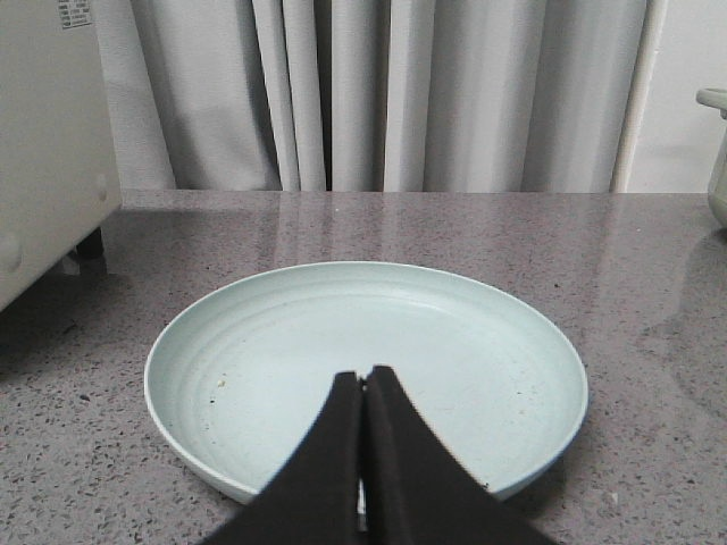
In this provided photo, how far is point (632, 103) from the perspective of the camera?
0.601 metres

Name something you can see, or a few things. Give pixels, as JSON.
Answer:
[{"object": "pale green plate", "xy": [364, 368]}]

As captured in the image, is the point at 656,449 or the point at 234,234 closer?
the point at 656,449

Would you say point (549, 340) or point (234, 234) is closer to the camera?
point (549, 340)

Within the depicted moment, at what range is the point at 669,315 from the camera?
36.6 centimetres

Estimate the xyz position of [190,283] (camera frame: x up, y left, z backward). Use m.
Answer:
(-0.016, 0.125, -0.391)

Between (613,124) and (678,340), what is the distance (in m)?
0.339

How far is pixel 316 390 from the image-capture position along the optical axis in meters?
0.275

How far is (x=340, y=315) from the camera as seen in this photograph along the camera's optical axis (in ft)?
1.110

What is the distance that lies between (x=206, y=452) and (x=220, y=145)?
452mm

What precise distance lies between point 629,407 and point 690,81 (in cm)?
44.6

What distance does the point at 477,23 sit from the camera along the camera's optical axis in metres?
0.571

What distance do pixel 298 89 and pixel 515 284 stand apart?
0.315 metres

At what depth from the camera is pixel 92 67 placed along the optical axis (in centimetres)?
37.9

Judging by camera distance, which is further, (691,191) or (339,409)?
(691,191)

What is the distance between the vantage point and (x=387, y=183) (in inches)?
24.79

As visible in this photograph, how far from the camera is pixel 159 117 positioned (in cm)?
59.6

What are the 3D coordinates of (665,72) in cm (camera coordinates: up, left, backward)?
(19.4, -30.5, -57.7)
